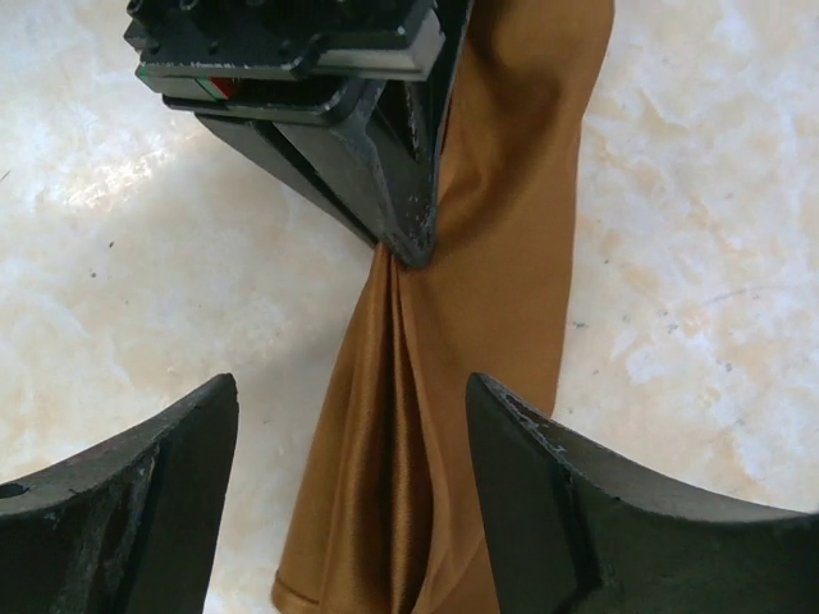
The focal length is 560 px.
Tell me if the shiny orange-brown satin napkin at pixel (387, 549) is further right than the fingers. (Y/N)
Y
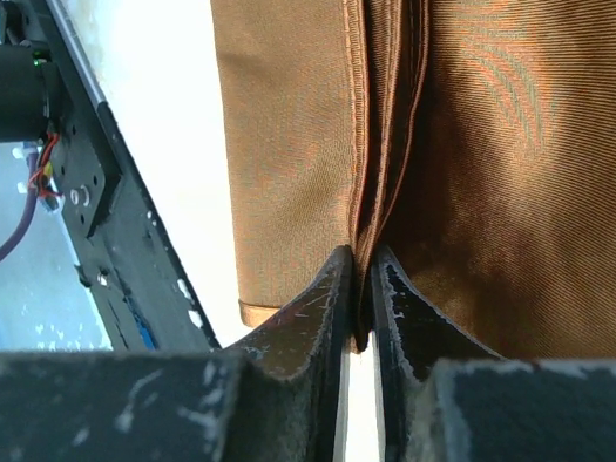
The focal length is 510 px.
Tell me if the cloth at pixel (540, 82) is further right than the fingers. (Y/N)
Y
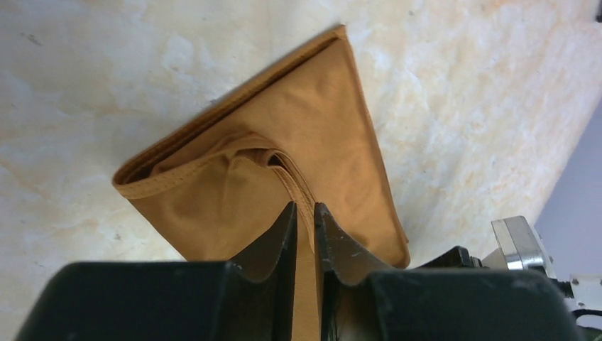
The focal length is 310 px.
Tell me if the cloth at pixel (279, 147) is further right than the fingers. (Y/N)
N
